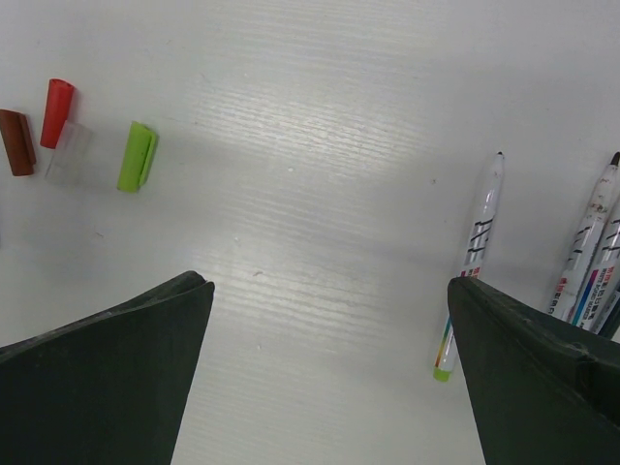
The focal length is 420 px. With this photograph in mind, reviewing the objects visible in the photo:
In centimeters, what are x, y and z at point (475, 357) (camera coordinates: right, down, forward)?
(4.8, 3.7, 11.9)

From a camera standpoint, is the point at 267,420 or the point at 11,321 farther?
the point at 11,321

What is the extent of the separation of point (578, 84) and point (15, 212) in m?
0.35

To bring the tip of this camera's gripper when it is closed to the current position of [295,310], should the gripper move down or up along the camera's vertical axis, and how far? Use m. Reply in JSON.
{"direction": "down", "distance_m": 0.029}

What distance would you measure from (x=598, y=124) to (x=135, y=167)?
0.842 feet

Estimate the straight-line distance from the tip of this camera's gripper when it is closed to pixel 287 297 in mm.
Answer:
108

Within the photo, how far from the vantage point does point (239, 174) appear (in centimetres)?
24.8

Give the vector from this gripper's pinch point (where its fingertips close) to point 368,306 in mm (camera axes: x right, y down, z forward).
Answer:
(28, 26, 94)

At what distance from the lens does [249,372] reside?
26.6cm

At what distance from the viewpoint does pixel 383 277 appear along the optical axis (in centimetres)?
23.9

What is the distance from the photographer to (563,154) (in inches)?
8.23

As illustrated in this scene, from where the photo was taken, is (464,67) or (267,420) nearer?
(464,67)

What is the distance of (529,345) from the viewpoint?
3.38 inches

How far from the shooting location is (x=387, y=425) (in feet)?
0.82

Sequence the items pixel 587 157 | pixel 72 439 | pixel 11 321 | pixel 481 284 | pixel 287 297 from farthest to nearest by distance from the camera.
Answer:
1. pixel 11 321
2. pixel 287 297
3. pixel 587 157
4. pixel 481 284
5. pixel 72 439

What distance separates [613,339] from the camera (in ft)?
0.71

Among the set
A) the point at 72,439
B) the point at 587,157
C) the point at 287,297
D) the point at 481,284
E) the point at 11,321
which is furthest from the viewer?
the point at 11,321

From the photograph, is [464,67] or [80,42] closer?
[464,67]

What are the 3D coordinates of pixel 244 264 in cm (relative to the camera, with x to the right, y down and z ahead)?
(-3.9, 2.0, 25.6)

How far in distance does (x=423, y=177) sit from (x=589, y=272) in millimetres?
100

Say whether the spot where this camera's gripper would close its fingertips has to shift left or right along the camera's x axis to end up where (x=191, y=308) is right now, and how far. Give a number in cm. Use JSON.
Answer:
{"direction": "left", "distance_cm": 4.3}

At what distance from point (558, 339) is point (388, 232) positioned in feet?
0.50

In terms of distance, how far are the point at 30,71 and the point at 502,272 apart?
1.012 ft

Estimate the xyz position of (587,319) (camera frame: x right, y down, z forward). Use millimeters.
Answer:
(146, 46, 210)

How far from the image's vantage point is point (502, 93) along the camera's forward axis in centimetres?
21.2

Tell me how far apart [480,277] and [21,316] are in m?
0.30

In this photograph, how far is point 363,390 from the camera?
25.1 cm
